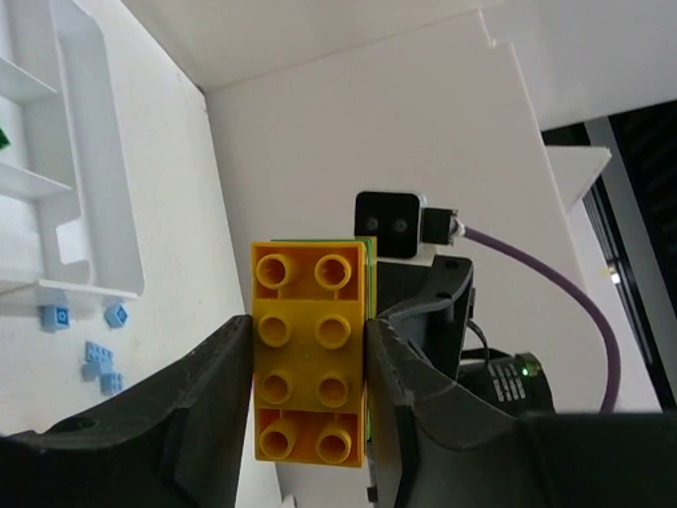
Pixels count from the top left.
Please identify which of pixel (561, 110) and pixel (65, 23) is nearest the camera.
=> Pixel (65, 23).
Looking at this photo, what's the depth of pixel (355, 130)?
=> 0.909 metres.
Let me know the depth of pixel (151, 487).
=> 0.062 metres.
What's the distance from my viewpoint to pixel (337, 90)?
=> 0.926 metres.
How far is pixel (491, 164) from where the picture was taken?
=> 0.867 metres.
Distance of pixel (529, 58) from camera < 0.7 metres?
=> No.
Now find how far pixel (491, 164) is from pixel (151, 487).
=> 0.869 metres.
